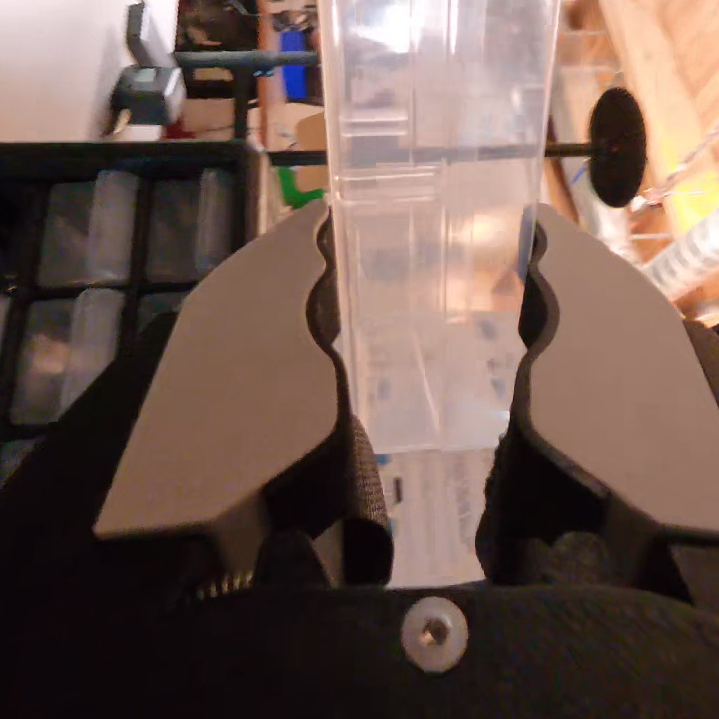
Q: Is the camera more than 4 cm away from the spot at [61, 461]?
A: Yes.
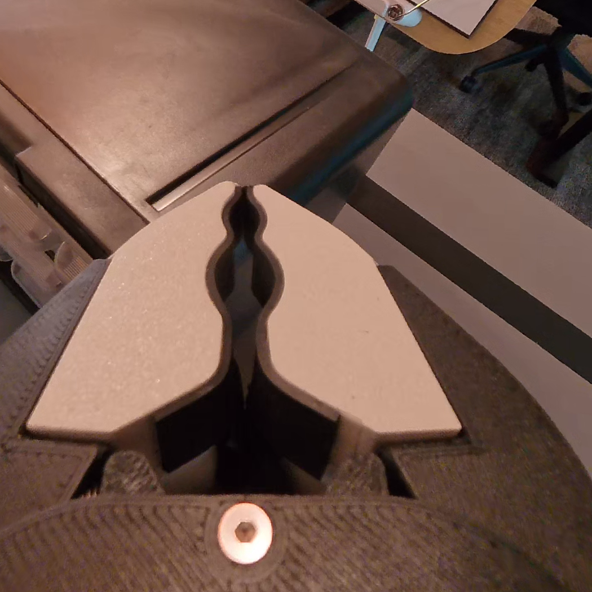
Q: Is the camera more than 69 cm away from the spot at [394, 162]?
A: No.
